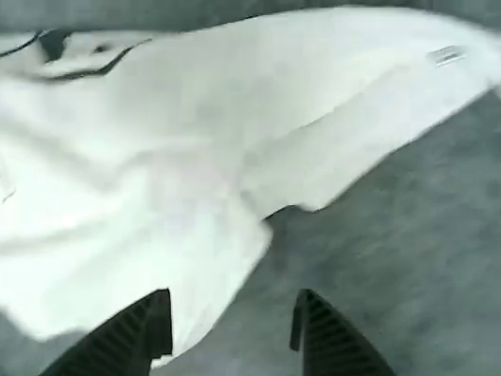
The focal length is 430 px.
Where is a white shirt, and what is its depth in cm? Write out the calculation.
Pixel: (131, 161)
Edge pixels: (192, 31), (213, 323)
Span in pixels = sqrt((213 - 192)^2 + (323 - 31)^2) = 293 px
Physical span: about 16.8 cm
Distance = focal length * physical span / span in pixels = 430 * 16.8 / 293 = 24.7 cm
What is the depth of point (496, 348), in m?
0.237
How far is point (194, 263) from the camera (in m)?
0.247
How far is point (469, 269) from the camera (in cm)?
23.4
